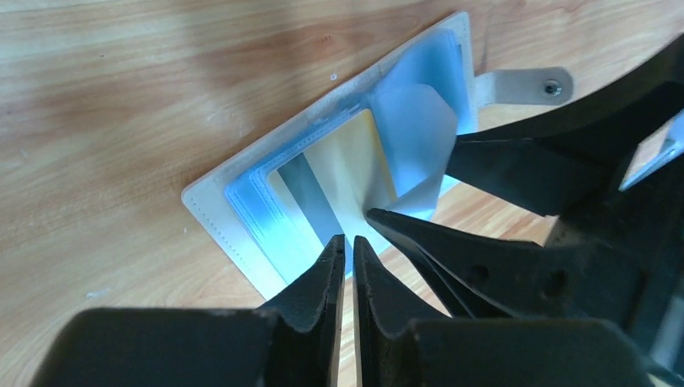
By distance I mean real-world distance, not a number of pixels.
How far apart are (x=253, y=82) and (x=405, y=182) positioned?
0.304 feet

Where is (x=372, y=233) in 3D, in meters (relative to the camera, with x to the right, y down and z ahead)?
(0.017, 0.022, 0.200)

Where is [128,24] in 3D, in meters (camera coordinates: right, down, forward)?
(-0.064, -0.050, 0.110)

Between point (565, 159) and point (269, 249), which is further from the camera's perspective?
point (269, 249)

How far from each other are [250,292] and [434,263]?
0.302ft

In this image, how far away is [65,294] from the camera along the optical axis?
0.431 feet

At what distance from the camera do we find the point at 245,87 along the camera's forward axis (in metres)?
0.138

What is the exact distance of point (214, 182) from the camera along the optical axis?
143 millimetres

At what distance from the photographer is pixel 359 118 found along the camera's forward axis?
162 mm

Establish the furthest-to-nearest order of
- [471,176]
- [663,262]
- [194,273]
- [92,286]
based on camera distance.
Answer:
1. [471,176]
2. [194,273]
3. [92,286]
4. [663,262]

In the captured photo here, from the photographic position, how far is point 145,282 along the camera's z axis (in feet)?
0.483

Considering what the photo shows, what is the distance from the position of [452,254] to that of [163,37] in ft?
0.399

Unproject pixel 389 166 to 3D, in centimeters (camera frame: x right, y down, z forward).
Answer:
(2.4, -1.4, 18.3)

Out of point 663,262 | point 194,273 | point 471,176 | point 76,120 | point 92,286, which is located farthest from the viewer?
point 471,176

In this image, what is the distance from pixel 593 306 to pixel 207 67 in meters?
0.133

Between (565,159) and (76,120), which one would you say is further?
(565,159)

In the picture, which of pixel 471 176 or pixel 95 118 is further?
pixel 471 176

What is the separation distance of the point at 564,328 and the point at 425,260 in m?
0.133

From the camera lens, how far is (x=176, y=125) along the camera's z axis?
0.129 metres

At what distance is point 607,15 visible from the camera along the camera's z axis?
0.272 meters

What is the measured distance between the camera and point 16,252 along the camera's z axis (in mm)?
118

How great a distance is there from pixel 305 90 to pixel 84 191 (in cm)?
8.8

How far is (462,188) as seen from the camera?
0.255m
